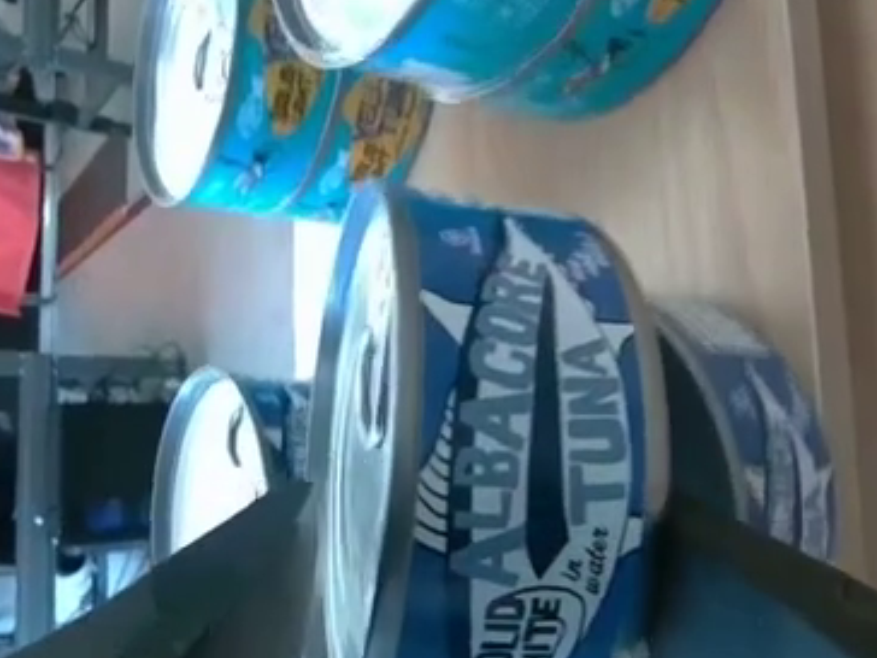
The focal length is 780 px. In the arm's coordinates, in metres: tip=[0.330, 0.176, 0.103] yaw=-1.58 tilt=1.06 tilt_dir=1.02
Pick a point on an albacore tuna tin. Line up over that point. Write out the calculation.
Albacore tuna tin: pixel (480, 485)
Where the gripper would land: (479, 519)
Gap right in the image: about 0.022 m
Gap up in the image: about 0.005 m
Image right, in the arm's axes = (cos(yaw), sin(yaw)) = (cos(-1.58), sin(-1.58)) = (-0.009, -1.000)
Image up, in the arm's axes = (-sin(yaw), cos(yaw)) = (1.000, -0.009)
Move = gap right * image right + gap up * image up = 0.022 * (-0.009, -1.000) + 0.005 * (1.000, -0.009) = (0.005, -0.022) m
Goal = tip + move = (0.330, 0.176) + (0.005, -0.022) = (0.335, 0.154) m
Distance to move = sqrt(0.005^2 + (-0.022)^2) = 0.023 m
Lined up before the move (within 0.02 m)? 0.023 >= 0.02, so no
